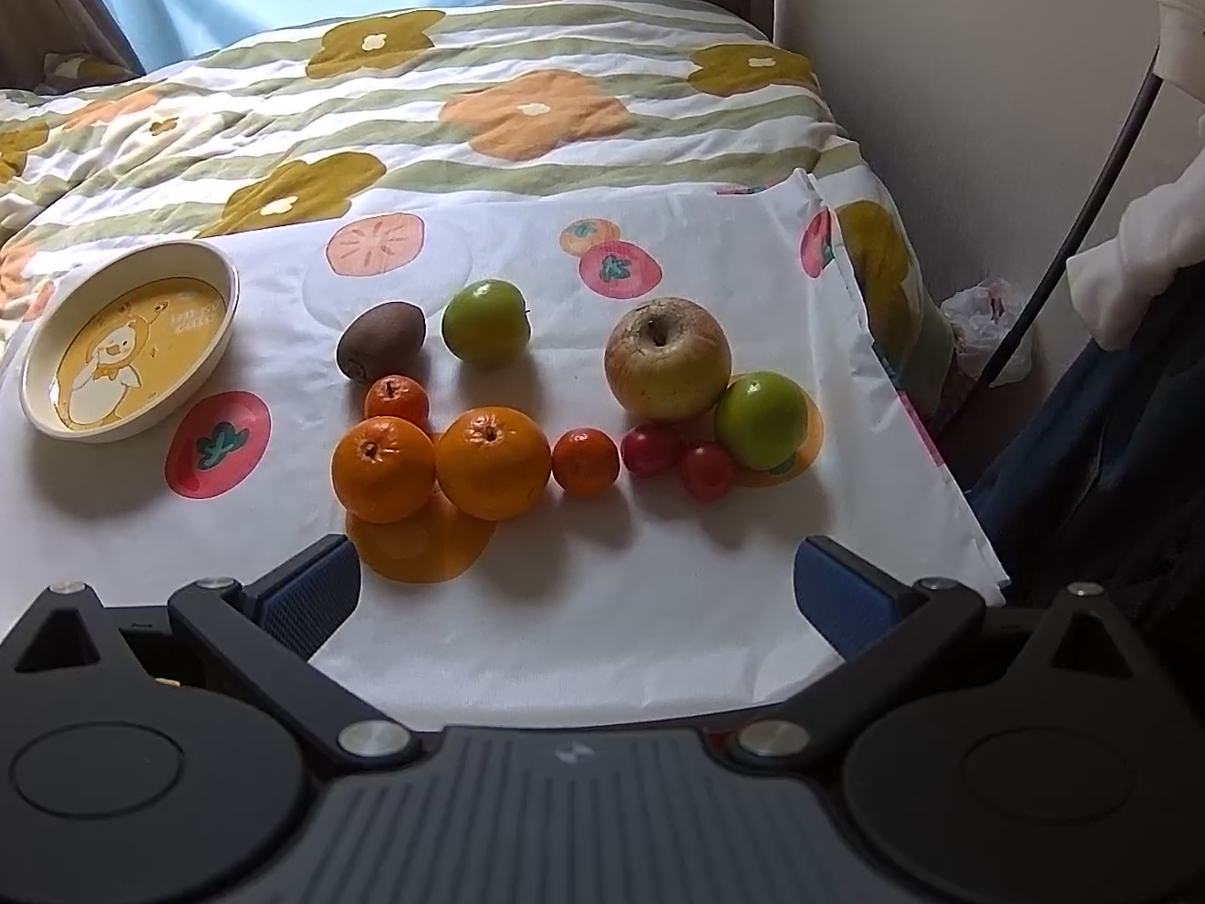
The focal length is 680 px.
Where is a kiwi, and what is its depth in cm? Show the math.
Location: (380, 340)
Endpoints: (337, 344), (423, 344)
Size in pixels = 423 - 337 = 86 px
Physical size ≈ 5.5 cm
Distance = focal length × physical size / size in pixels = 680 × 5.5 / 86 = 43.5 cm
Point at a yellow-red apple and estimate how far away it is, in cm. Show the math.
Location: (665, 356)
Endpoints: (604, 361), (732, 361)
Size in pixels = 732 - 604 = 128 px
Physical size ≈ 7.1 cm
Distance = focal length × physical size / size in pixels = 680 × 7.1 / 128 = 37.7 cm
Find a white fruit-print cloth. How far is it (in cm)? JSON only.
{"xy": [563, 605], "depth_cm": 33.2}
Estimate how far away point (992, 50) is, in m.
0.750
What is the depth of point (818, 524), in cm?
35.3
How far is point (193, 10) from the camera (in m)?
1.405
